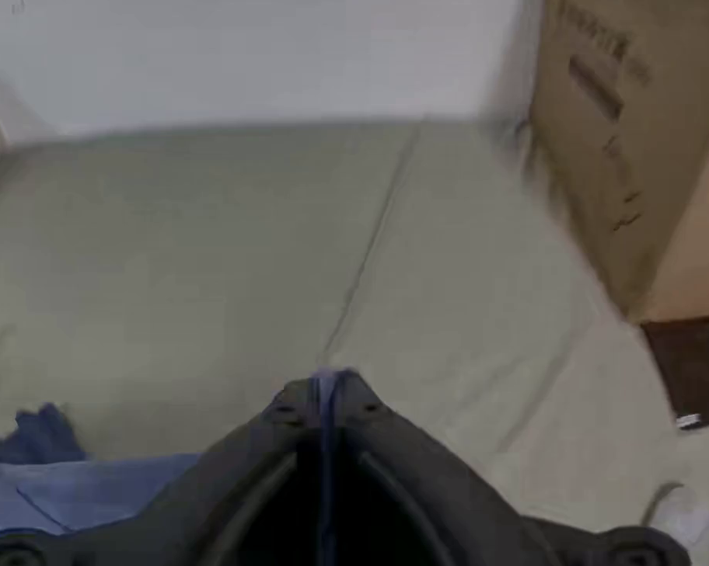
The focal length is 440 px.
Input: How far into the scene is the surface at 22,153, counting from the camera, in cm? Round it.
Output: Looks like 97 cm.
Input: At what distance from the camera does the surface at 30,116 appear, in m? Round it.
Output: Depth: 0.97 m.
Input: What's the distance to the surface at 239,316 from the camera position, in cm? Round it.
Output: Depth: 58 cm.
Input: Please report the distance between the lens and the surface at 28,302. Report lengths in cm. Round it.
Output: It's about 59 cm away.
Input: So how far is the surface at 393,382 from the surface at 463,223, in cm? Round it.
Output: My estimate is 31 cm.
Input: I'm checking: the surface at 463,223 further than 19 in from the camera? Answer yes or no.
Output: yes
